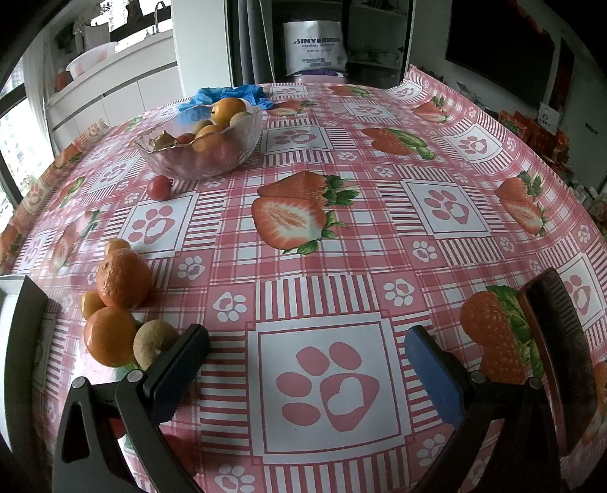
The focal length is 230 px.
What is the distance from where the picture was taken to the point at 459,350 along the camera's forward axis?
105 millimetres

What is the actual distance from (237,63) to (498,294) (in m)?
1.280

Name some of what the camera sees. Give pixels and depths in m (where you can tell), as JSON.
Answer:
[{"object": "big table", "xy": [379, 242], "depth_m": 0.150}, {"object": "glass bowl", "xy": [159, 160]}, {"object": "round tan fruit", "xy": [152, 347], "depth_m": 0.086}]

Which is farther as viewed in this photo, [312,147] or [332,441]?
[312,147]

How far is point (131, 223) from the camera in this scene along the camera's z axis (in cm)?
16.4

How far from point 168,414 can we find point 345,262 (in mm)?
121

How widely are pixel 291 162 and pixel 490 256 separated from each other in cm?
19.4

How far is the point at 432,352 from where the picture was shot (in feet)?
0.264

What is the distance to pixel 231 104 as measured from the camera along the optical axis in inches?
7.49

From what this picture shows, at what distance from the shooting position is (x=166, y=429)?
7.9 cm

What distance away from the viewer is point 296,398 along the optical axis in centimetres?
9.4

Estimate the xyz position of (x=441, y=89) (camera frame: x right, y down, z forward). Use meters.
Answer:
(0.245, -0.307, 0.284)

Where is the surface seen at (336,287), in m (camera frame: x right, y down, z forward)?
(0.017, 0.015, 0.129)

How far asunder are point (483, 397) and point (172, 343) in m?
0.129

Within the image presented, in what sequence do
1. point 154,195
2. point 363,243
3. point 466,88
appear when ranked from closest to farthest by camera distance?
point 363,243, point 154,195, point 466,88

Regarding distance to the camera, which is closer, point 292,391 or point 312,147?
point 292,391

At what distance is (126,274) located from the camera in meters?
0.103

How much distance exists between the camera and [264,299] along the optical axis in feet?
0.411
